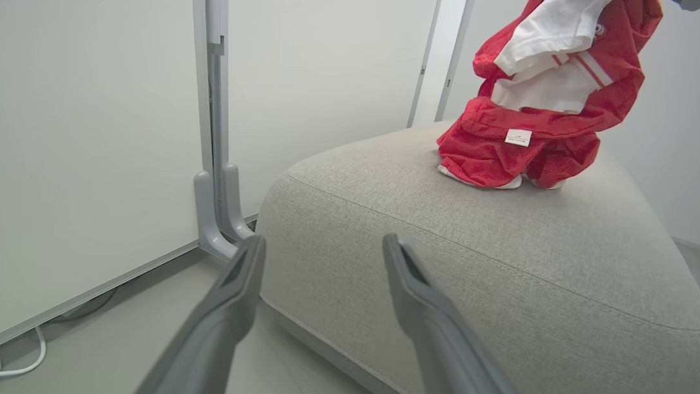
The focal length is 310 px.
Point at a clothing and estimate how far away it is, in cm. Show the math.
Position in the image: (519, 153)
Edge pixels: (476, 54), (623, 119)
Apparent size = √((623 - 476)² + (119 - 54)²) = 161 px
Real size ≈ 18.2 cm
Distance = focal length · real size / apparent size = 310 · 18.2 / 161 = 35.0 cm
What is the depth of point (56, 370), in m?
0.494
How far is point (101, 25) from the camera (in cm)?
43.1
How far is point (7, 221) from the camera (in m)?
0.415
